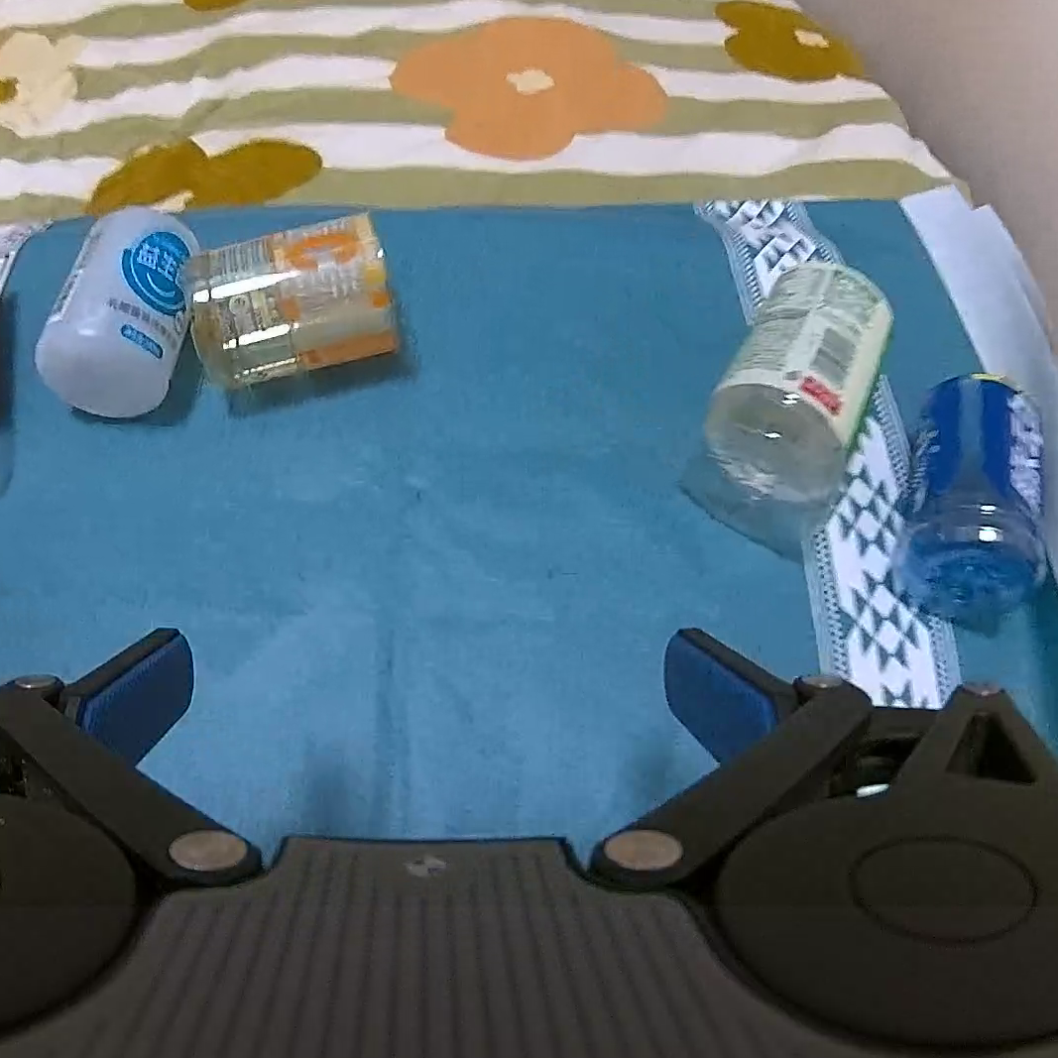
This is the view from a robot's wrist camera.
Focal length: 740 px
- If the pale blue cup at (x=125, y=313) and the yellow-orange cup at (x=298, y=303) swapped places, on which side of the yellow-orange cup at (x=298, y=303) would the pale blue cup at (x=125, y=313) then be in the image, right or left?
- right
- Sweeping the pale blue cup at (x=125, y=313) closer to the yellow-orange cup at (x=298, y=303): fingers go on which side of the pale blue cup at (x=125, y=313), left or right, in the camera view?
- left
